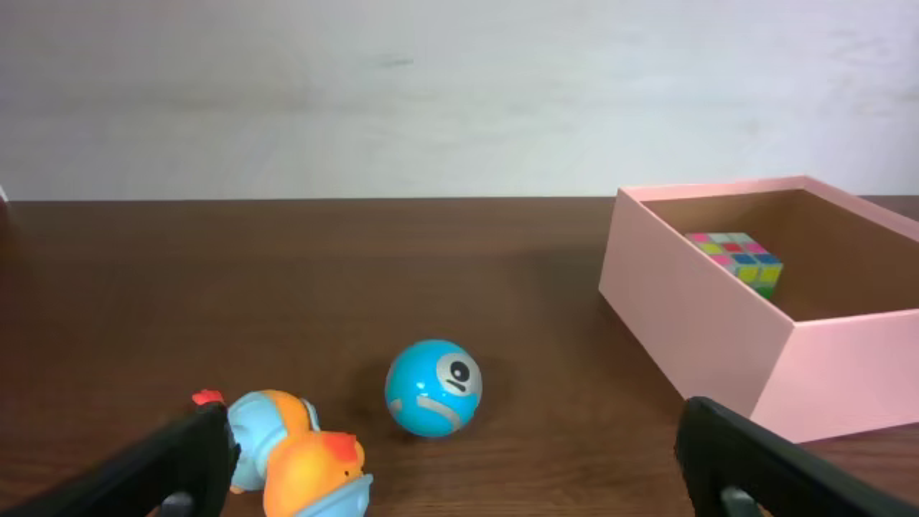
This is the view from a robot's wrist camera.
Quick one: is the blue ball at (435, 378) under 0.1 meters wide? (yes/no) Yes.
